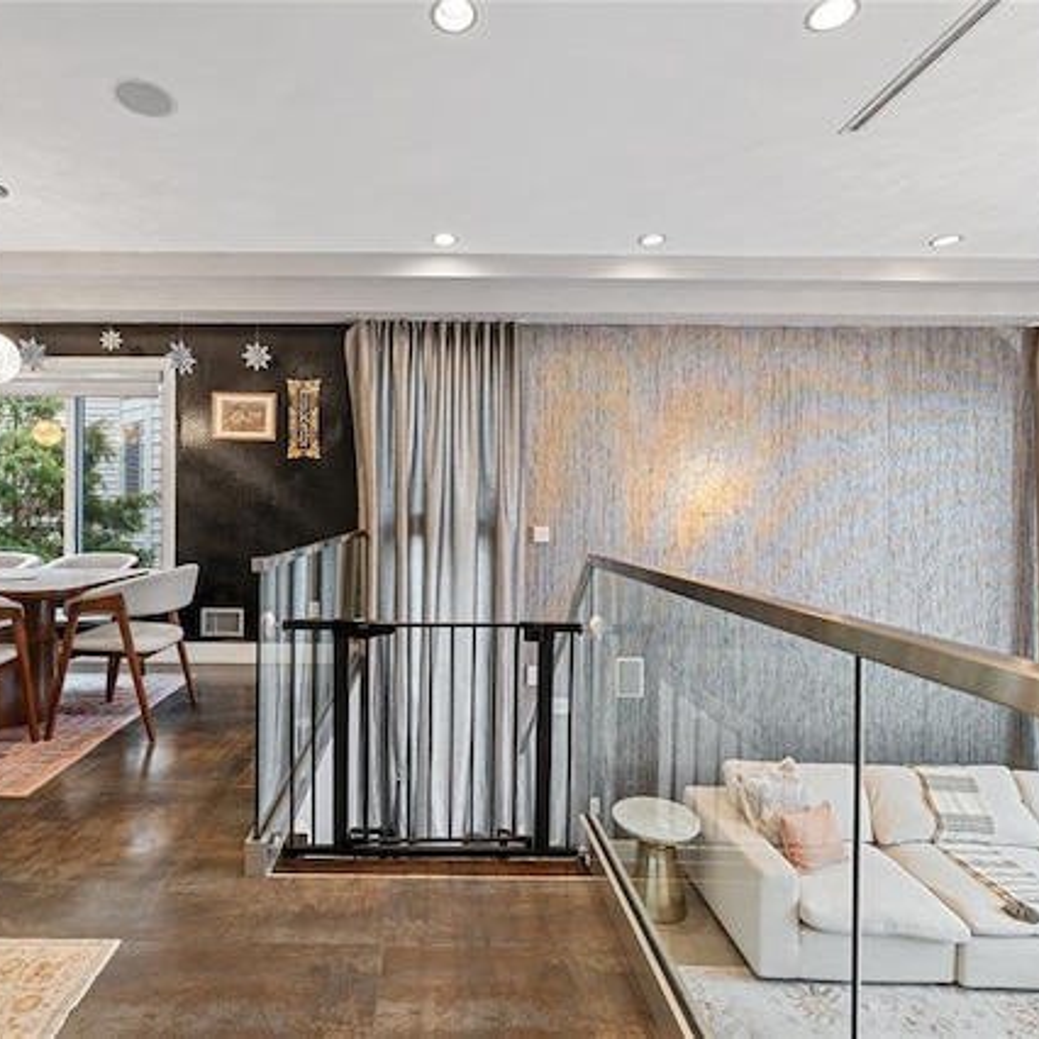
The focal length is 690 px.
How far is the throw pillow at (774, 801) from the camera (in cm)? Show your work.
Opposite edges: (755, 770), (776, 843)
Actual span ≈ 14.7 cm
Apparent span = sqrt((776 - 755)^2 + (843 - 770)^2) = 76 px
Distance = focal length * actual span / apparent span = 690 * 14.7 / 76 = 133.5 cm
